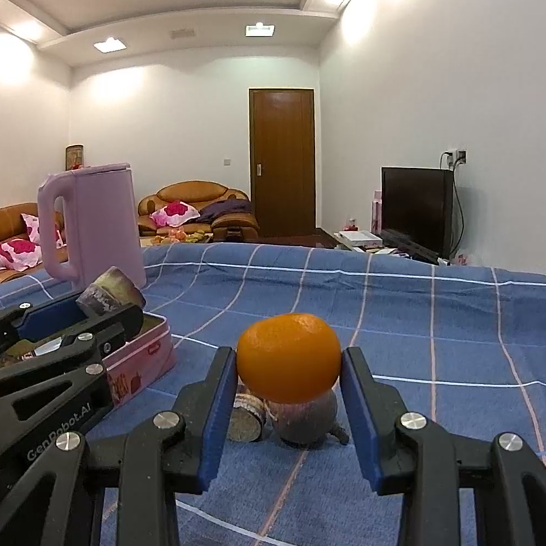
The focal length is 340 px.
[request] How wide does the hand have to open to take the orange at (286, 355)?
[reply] Around 3.7 cm across.
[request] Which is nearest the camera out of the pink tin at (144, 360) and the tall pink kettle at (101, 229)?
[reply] The closer one is the pink tin.
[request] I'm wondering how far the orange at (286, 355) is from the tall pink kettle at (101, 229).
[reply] Straight line: 46.7 cm.
